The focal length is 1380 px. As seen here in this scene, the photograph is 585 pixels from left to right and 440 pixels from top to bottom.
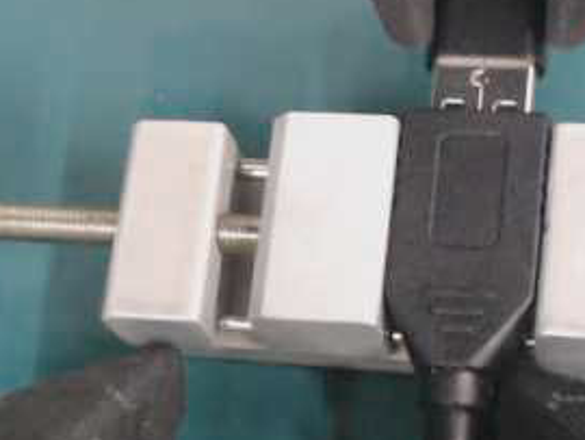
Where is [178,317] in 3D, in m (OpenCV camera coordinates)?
(-0.013, 0.011, 0.153)

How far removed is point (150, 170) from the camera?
6.35 inches

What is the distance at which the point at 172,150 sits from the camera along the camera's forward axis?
0.530 ft

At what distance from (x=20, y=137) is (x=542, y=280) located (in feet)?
0.27

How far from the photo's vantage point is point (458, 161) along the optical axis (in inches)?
5.89

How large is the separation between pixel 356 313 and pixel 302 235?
0.01 meters

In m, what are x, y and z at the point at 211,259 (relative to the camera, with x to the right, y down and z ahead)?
(-0.009, 0.004, 0.156)

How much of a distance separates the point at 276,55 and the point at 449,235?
0.05 meters

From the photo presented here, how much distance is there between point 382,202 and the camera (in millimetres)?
150

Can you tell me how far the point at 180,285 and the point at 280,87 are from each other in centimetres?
4.4

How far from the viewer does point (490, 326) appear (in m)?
0.14

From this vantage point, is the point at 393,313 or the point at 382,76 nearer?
the point at 393,313

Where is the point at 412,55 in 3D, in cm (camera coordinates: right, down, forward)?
(1.6, -2.2, 18.6)

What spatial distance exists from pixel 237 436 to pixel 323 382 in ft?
0.04

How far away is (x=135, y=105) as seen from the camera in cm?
19.2

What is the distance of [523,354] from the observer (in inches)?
5.81

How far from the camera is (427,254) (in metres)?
0.15

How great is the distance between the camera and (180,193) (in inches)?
6.27

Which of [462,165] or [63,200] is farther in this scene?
[63,200]

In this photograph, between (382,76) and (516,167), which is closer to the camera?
(516,167)

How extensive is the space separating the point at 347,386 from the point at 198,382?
0.76 inches
